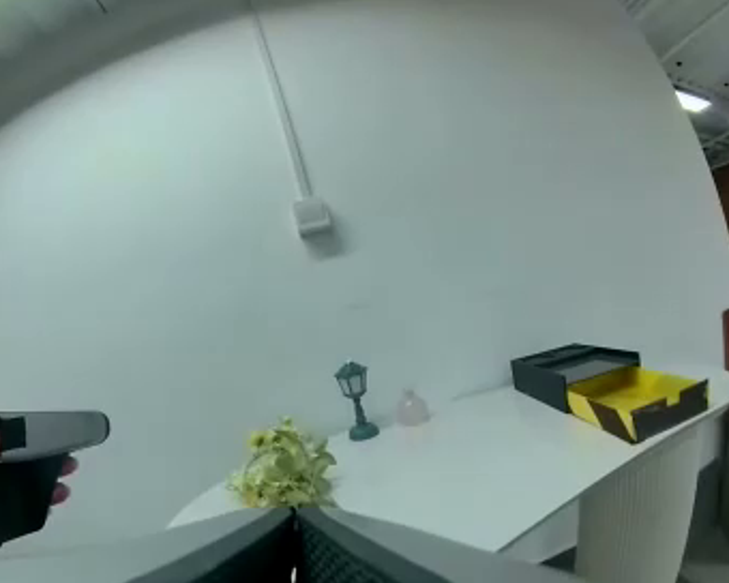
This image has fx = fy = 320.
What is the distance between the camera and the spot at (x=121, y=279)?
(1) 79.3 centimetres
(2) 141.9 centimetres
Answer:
1
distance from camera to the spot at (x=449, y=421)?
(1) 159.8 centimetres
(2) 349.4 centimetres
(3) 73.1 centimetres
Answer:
3
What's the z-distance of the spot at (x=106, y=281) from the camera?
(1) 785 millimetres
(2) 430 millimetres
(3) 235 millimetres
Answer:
1
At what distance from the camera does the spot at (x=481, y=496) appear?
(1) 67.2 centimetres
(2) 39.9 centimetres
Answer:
2
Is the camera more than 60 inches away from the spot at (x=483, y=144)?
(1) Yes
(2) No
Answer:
2
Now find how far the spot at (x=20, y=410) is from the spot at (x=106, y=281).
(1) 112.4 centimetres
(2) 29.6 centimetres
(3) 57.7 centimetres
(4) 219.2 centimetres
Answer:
3
